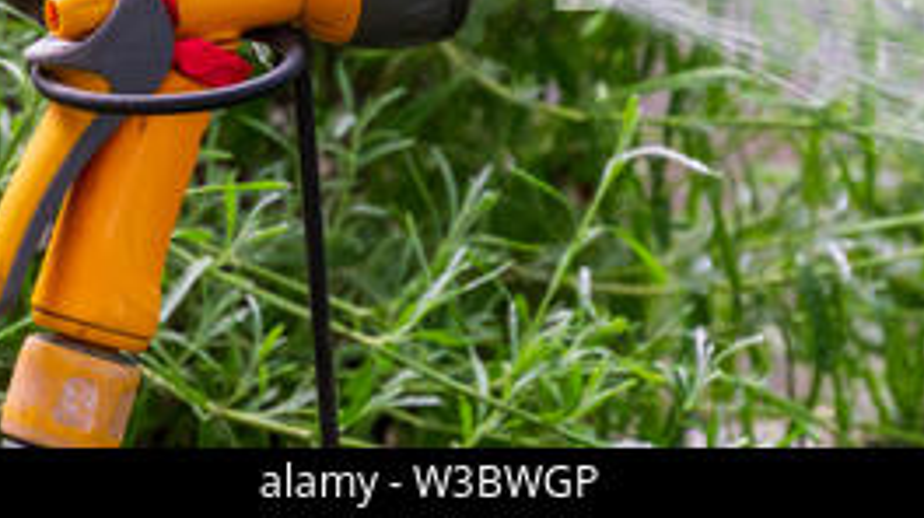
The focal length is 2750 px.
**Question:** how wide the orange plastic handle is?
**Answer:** about 32 millimeters

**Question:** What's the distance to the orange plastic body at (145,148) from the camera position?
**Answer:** about 802 millimeters

